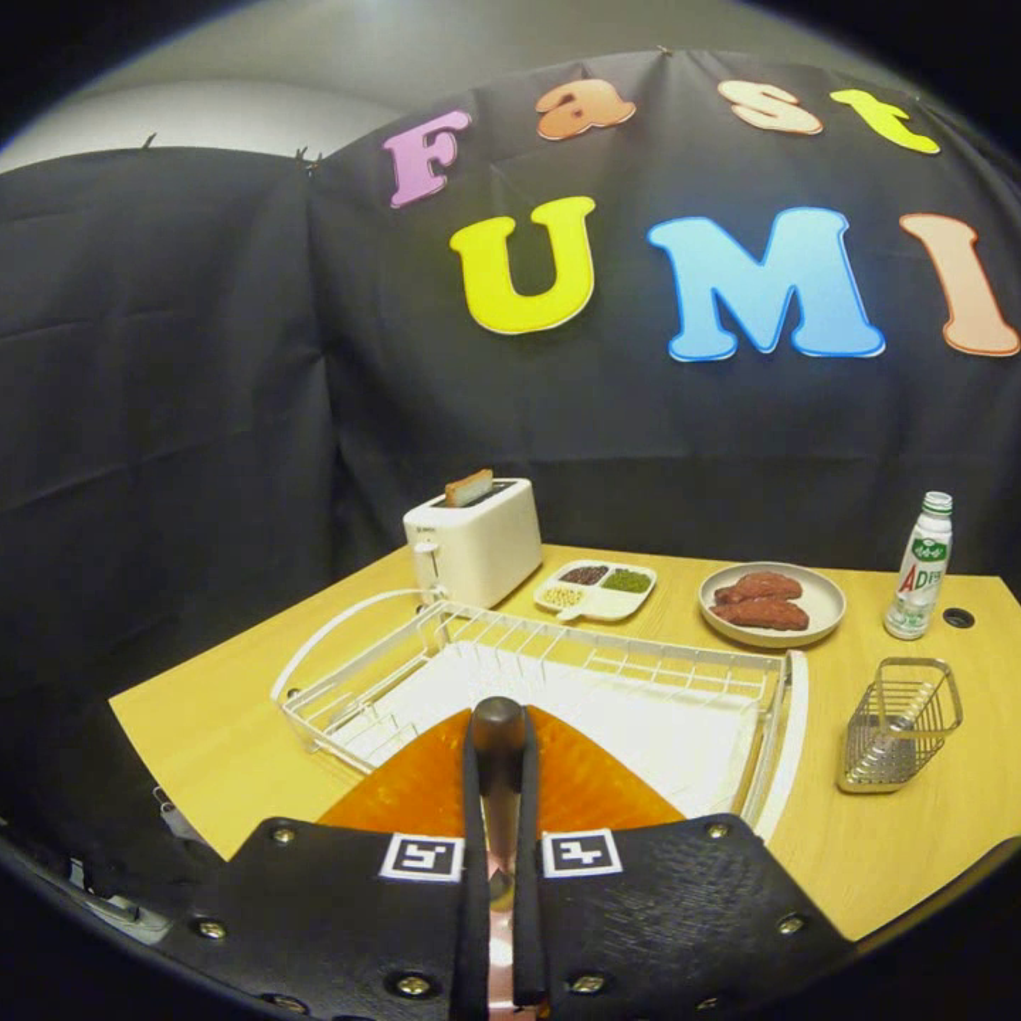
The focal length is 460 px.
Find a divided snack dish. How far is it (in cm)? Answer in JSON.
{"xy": [593, 589], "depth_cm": 66.9}
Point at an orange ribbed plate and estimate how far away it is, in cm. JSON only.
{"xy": [414, 796], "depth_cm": 9.0}
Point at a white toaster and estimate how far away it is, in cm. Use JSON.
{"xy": [474, 548], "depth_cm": 62.7}
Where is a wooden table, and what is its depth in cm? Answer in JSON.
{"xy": [209, 708], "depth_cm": 44.7}
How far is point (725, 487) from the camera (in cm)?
72.2
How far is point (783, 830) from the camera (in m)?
0.219
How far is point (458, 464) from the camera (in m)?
0.999
